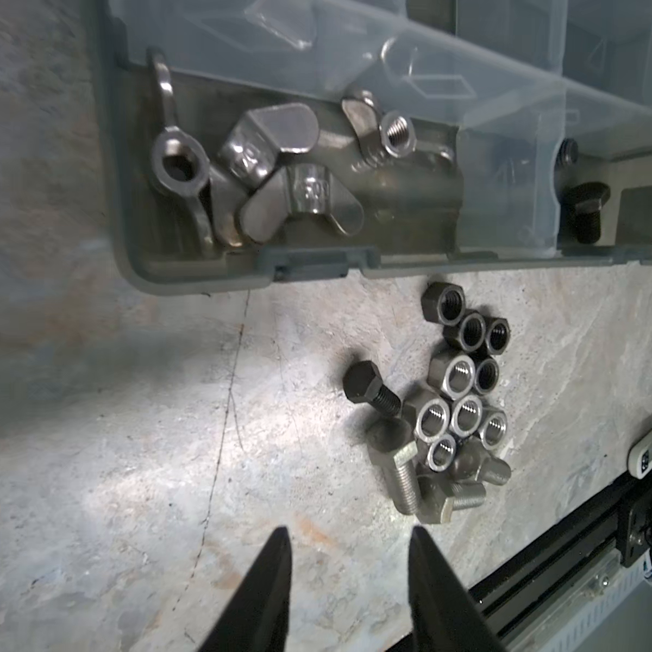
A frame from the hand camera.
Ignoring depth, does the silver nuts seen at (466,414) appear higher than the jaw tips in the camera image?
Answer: Yep.
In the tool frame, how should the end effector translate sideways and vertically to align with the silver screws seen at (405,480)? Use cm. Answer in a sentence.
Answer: You'd move 3.0 centimeters right and 5.8 centimeters down.
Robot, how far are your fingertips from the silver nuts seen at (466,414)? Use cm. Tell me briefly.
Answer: About 14.0 centimeters.
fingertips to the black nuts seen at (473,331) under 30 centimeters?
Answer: Yep
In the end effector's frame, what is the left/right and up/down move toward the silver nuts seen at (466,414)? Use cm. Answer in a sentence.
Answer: Shift 7.1 centimeters right and 4.8 centimeters down.
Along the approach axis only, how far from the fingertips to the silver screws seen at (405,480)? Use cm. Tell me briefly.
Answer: About 7.4 centimeters, forward only.
